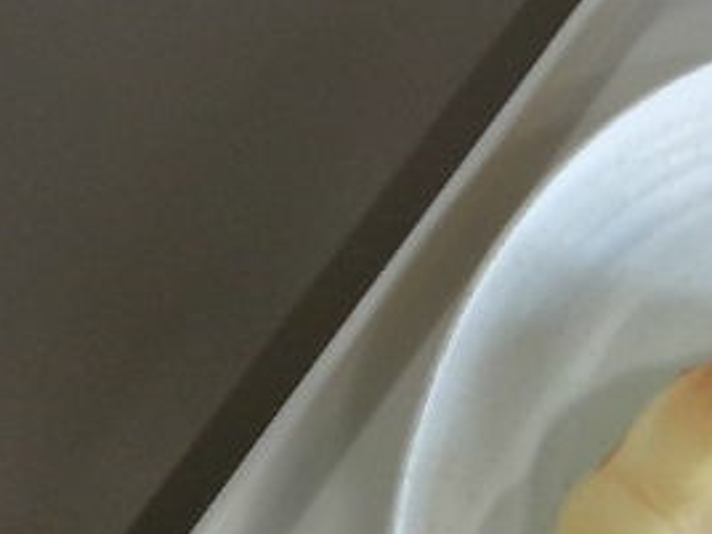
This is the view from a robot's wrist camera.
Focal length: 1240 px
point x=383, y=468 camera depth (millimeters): 218
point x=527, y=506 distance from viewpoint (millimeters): 225
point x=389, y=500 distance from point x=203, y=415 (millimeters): 35
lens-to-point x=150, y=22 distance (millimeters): 218
